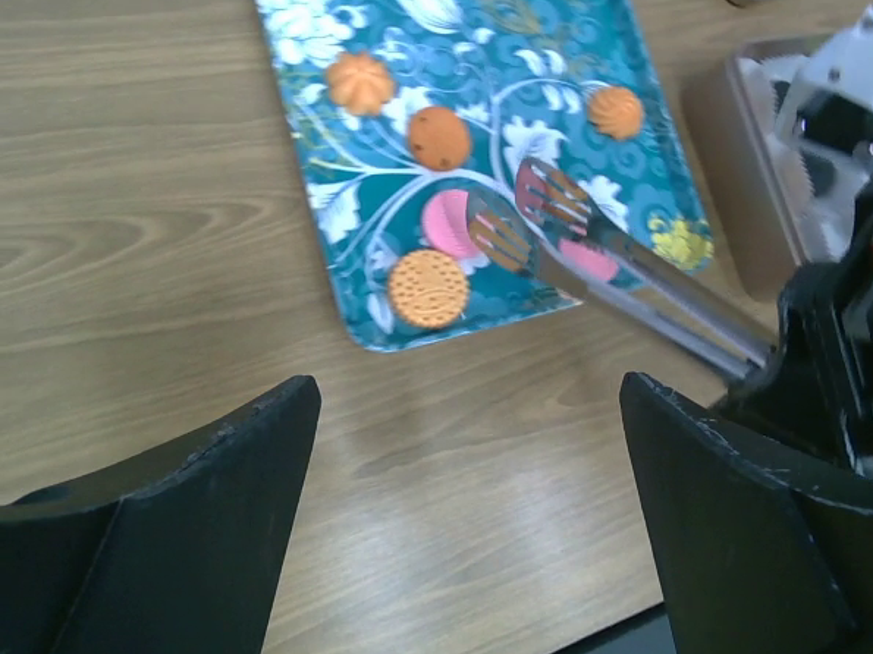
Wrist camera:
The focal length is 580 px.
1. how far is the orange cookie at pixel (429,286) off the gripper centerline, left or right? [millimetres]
Left: 24 mm
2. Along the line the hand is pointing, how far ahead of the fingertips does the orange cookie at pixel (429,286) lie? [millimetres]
Around 150 mm
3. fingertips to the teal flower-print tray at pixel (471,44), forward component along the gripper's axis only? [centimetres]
Around 31.2 cm
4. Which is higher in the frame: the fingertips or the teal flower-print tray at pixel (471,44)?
The teal flower-print tray at pixel (471,44)
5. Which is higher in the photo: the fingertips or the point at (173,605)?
The fingertips
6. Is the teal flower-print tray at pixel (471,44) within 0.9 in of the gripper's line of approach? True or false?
False
